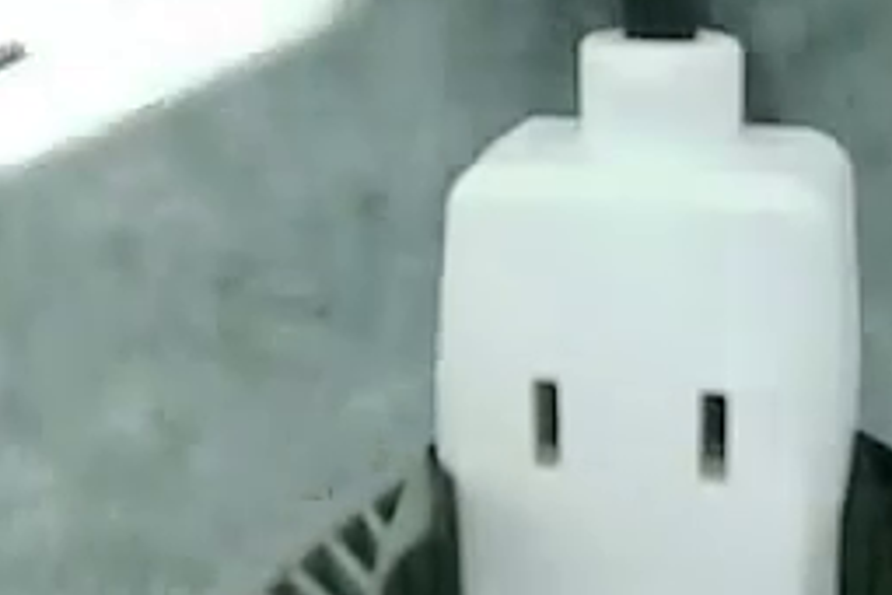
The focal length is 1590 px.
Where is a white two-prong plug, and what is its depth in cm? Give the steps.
Position in the image: (648, 358)
Edges: (440, 410), (856, 426)
Size in the image = sqrt((856 - 440)^2 + (426 - 410)^2) = 416 px
True size ≈ 3.1 cm
Distance = focal length * true size / size in the image = 1590 * 3.1 / 416 = 11.8 cm
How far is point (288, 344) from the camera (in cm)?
15.3
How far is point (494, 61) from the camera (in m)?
0.145
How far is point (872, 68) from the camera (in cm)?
14.4
